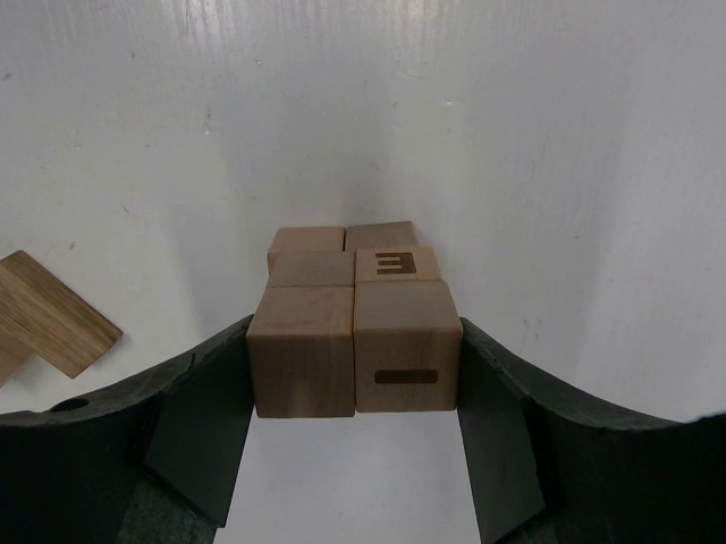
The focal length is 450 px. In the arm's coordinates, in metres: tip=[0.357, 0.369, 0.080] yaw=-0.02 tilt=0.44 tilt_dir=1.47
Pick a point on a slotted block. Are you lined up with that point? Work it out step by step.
Slotted block: at (290, 238)
Going straight down, the gripper lands at: (356, 324)
Gap right in the picture ≈ -0.028 m
Gap up in the picture ≈ 0.011 m
Picture right, in the arm's axes = (cos(yaw), sin(yaw)) = (cos(-0.02), sin(-0.02)) = (1.000, -0.020)
Picture up, in the arm's axes = (-sin(yaw), cos(yaw)) = (0.020, 1.000)
Move = gap right × picture right + gap up × picture up = -0.028 × (1.000, -0.020) + 0.011 × (0.020, 1.000) = (-0.028, 0.012) m
New position = tip + move = (0.357, 0.369) + (-0.028, 0.012) = (0.329, 0.381) m
Distance to move = √((-0.028)² + 0.012²) = 0.030 m
Lined up (within 0.02 m)? 0.030 ≥ 0.02, so no
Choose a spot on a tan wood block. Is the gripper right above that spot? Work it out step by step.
Tan wood block: at (43, 314)
Going straight down, the gripper lands at: (356, 324)
Gap right in the picture ≈ -0.145 m
Gap up in the picture ≈ -0.024 m, after correcting for the viewing angle (in raw pixels, the point is above the landing spot)
Picture right, in the arm's axes = (cos(yaw), sin(yaw)) = (cos(-0.02), sin(-0.02)) = (1.000, -0.020)
Picture up, in the arm's axes = (-sin(yaw), cos(yaw)) = (0.020, 1.000)
Move = gap right × picture right + gap up × picture up = -0.145 × (1.000, -0.020) + (-0.024) × (0.020, 1.000) = (-0.145, -0.021) m
New position = tip + move = (0.357, 0.369) + (-0.145, -0.021) = (0.212, 0.348) m
Distance to move = √((-0.145)² + (-0.021)²) = 0.147 m
Lined up (within 0.02 m)? 0.147 ≥ 0.02, so no
